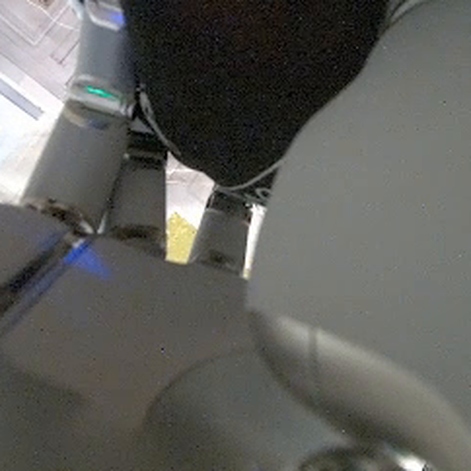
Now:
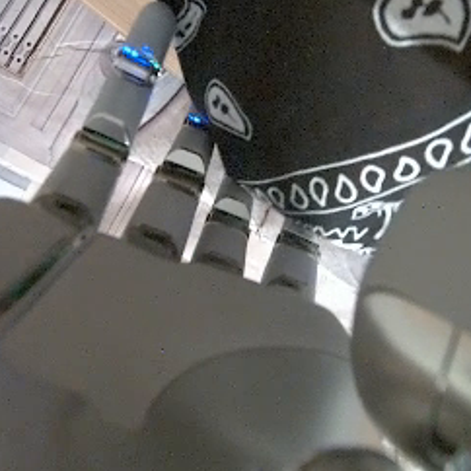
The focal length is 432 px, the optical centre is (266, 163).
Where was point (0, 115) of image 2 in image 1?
[22, 41]
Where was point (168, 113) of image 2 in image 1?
hidden
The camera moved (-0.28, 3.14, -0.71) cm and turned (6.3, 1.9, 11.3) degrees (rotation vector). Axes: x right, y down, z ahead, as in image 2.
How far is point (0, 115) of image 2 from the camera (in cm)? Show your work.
Same point in image 1: (22, 41)
Lens distortion: small, but non-square pixels can throw off triangulation
Depth ≈ 44.8 cm
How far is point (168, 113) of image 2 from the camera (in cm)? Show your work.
Same point in image 1: hidden, so can't triangulate
Depth ≈ 51.3 cm
